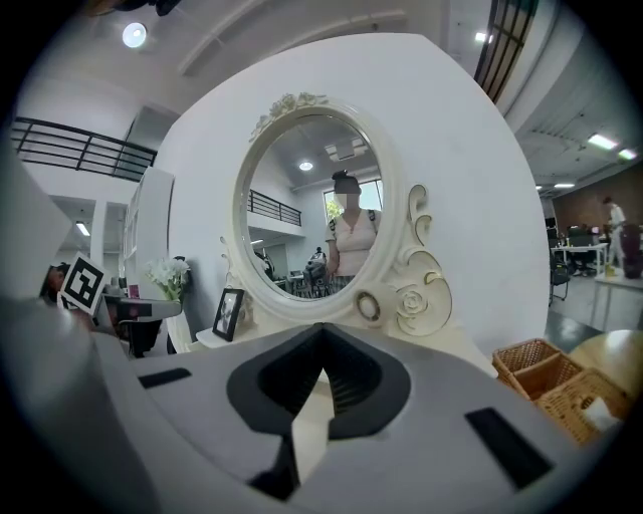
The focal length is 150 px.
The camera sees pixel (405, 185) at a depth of 270 mm.
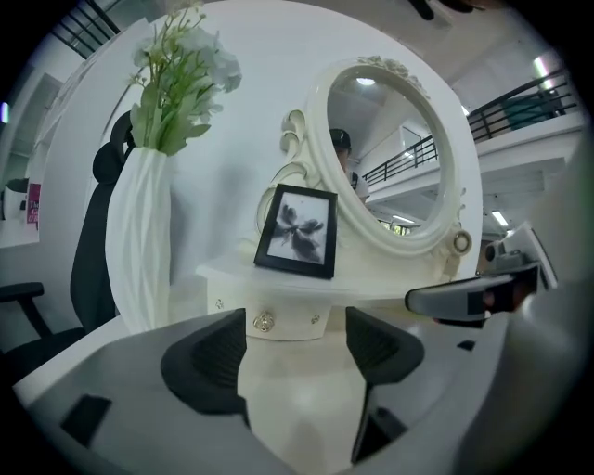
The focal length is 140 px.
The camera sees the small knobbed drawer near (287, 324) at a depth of 164 mm.
